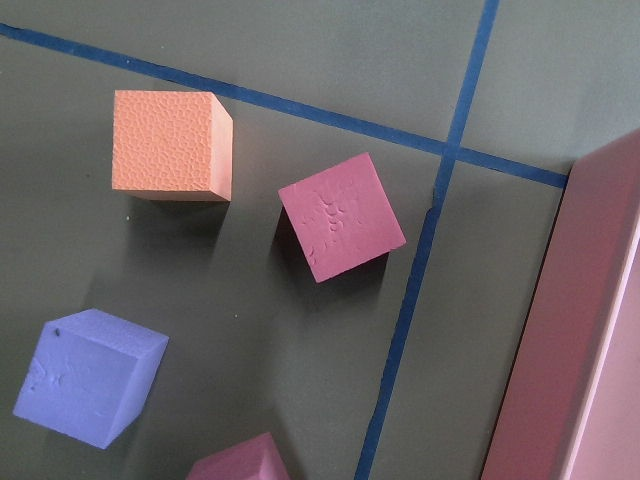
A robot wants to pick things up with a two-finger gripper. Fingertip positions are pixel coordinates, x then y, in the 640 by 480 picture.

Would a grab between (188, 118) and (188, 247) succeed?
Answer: No

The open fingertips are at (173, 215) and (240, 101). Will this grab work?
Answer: Yes

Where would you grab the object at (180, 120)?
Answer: [[111, 156], [244, 148]]

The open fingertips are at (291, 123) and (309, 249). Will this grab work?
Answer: No

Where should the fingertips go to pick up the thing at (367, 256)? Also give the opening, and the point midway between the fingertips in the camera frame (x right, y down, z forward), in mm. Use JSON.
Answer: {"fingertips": [[284, 243], [396, 195]], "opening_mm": 81, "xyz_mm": [13, -13, 309]}

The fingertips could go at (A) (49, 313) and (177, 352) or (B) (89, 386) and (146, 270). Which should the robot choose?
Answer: A

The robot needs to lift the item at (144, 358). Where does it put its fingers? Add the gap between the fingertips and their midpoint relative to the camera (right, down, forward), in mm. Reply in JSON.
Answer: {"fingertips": [[58, 313], [155, 398]], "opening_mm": 86, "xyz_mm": [-142, 78, 306]}

